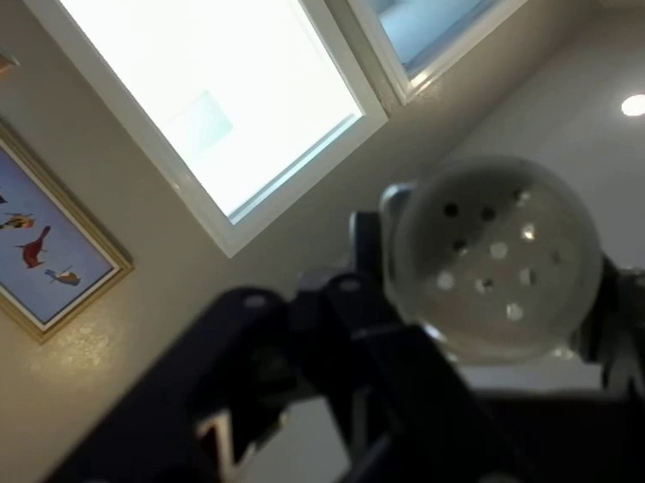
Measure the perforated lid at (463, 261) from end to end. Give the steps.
Physical span ≈ 4.6 cm
Edge pixels: (387, 265), (601, 254)
Span in pixels = sqrt((601 - 387)^2 + (265 - 254)^2) = 214 px
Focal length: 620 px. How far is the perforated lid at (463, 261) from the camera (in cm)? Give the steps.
Depth = focal length * physical span / span in pixels = 620 * 4.6 / 214 = 13.3 cm
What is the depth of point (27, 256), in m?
1.997
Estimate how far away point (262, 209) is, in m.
2.460
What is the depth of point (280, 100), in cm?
287.3
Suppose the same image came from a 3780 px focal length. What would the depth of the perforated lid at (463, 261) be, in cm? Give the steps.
Depth = focal length * physical span / span in pixels = 3780 * 4.6 / 214 = 81.3 cm
